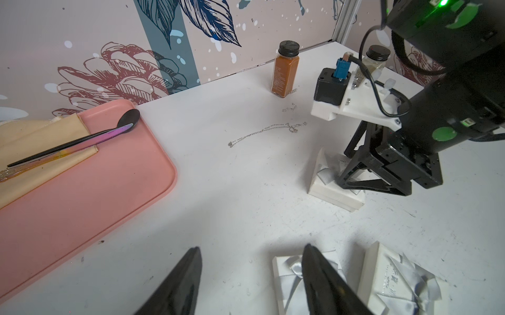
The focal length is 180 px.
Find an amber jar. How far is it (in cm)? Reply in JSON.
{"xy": [286, 59], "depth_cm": 37.4}
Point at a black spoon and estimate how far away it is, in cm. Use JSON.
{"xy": [130, 117], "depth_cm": 35.3}
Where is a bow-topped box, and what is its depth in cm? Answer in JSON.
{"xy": [400, 289], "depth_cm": 18.8}
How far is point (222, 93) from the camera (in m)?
0.441
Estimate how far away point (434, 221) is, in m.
0.272
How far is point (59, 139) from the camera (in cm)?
31.7
